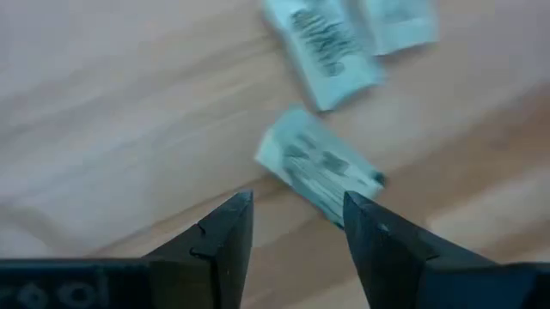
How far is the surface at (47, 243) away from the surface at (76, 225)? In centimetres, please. 1.5 cm or so.
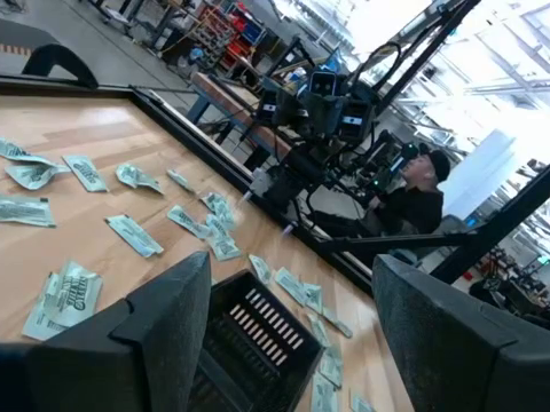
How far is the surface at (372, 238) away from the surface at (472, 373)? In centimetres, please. 73.9 cm or so.
